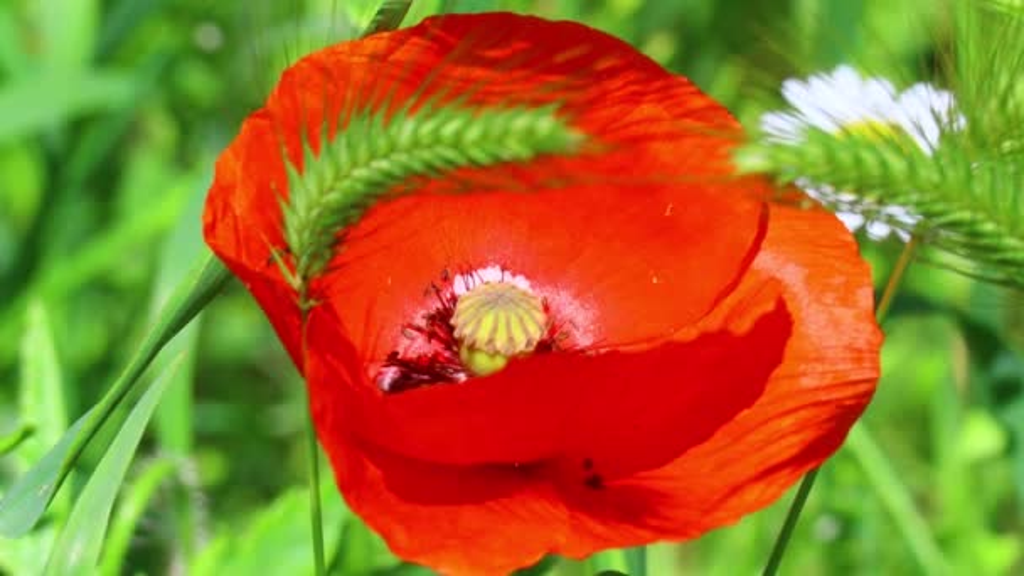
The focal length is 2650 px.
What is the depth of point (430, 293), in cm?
31.5
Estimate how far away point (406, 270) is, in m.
0.307
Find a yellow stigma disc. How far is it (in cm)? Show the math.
Pixel: (497, 325)
Opposite edges: (458, 354), (536, 297)
Span in the image = sqrt((536 - 458)**2 + (354 - 297)**2) = 97 px
Actual span ~ 1.1 cm
Distance from the camera = focal length * actual span / span in the image = 2650 * 1.1 / 97 = 30.1 cm
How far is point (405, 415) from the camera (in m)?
0.265
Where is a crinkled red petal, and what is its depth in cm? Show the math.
Pixel: (533, 226)
Opposite edges: (219, 176), (760, 196)
Span in the image = sqrt((760 - 219)**2 + (196 - 176)**2) = 541 px
Actual span ~ 5.9 cm
Distance from the camera = focal length * actual span / span in the image = 2650 * 5.9 / 541 = 28.9 cm
